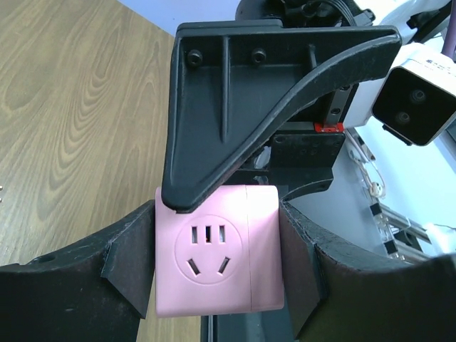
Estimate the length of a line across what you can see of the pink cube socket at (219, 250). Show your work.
True size ≈ 5.7 cm
Edge pixels: (155, 252), (280, 249)
Size in the image = √((280 - 155)² + (252 - 249)²) = 125 px
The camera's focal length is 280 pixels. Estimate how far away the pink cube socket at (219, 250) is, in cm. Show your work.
Depth = focal length · true size / size in the image = 280 · 5.7 / 125 = 12.8 cm
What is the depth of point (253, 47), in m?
0.127
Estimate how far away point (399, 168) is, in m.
0.937
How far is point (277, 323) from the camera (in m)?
0.375
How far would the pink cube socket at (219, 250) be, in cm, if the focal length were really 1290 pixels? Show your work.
Depth = focal length · true size / size in the image = 1290 · 5.7 / 125 = 58.8 cm
